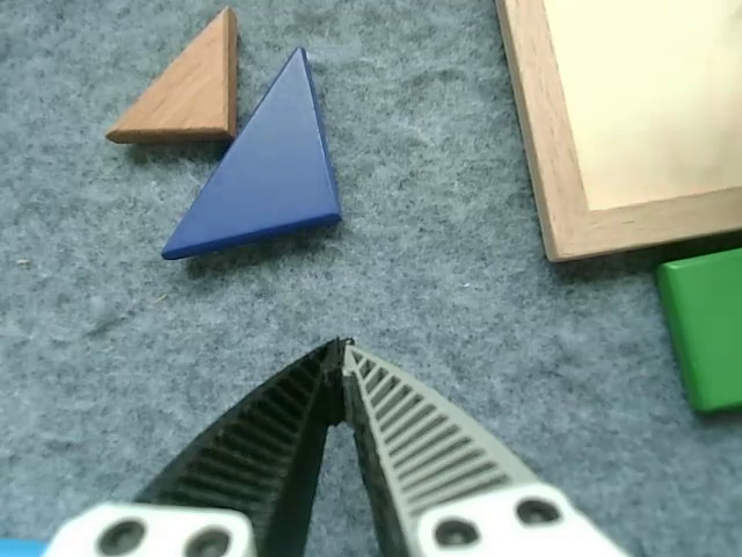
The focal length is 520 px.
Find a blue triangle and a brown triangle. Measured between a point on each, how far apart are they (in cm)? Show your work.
Blue triangle: pixel (271, 186), depth ≈ 13.3 cm
Brown triangle: pixel (189, 105), depth ≈ 13.7 cm
Gap across the image ≈ 3.1 cm
Depth gap = 13.7 − 13.3 = 0.4 cm
Straight-line distance = √(gap across the image² + depth gap²) = √(3.1² + 0.4²) = 3.1 cm
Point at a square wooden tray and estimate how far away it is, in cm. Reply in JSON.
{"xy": [627, 86], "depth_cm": 13.1}
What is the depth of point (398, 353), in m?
0.136
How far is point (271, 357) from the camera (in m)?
0.140
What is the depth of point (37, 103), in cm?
15.2
